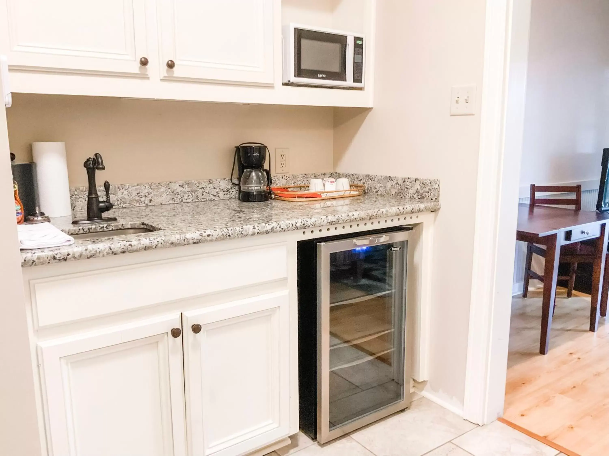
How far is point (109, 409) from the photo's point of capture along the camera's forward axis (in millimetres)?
1315

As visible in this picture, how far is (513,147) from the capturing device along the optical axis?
173 cm

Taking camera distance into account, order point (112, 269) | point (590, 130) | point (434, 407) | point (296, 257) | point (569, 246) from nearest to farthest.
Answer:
point (112, 269), point (296, 257), point (434, 407), point (569, 246), point (590, 130)

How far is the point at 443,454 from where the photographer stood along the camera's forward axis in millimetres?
1701

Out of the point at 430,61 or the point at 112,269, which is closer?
the point at 112,269

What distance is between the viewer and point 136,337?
4.33 ft

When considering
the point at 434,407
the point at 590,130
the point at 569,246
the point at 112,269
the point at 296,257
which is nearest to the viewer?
the point at 112,269

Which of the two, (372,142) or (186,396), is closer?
(186,396)

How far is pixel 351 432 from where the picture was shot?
1.84m

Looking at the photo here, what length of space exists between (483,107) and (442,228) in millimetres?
505

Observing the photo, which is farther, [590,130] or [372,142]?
[590,130]

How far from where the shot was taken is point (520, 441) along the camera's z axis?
5.87 feet

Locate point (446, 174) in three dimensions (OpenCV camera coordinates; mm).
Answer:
(570, -215, 1887)

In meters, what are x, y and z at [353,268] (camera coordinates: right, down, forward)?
(0.18, 0.15, 1.75)

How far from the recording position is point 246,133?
7.09ft

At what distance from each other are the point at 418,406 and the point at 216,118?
1.53 metres

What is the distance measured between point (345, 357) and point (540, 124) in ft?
8.30

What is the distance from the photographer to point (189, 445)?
1.47m

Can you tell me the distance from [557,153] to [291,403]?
3.00m

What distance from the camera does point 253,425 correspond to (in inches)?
63.2

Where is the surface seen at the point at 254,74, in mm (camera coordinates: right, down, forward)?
(-190, -581, 1774)

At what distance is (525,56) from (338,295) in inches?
43.1

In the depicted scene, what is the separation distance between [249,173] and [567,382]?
1.80 metres
